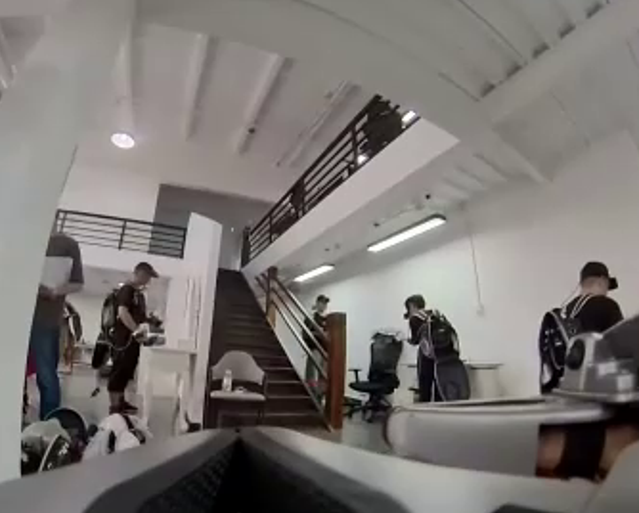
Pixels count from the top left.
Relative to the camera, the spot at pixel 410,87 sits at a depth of 168 centimeters.
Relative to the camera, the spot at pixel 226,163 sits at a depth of 659 centimeters.
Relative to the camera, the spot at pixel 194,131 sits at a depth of 578 centimeters.
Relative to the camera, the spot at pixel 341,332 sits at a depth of 301 centimeters.
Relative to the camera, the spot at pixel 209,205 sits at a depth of 635 centimeters.
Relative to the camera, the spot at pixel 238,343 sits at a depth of 351 centimeters.
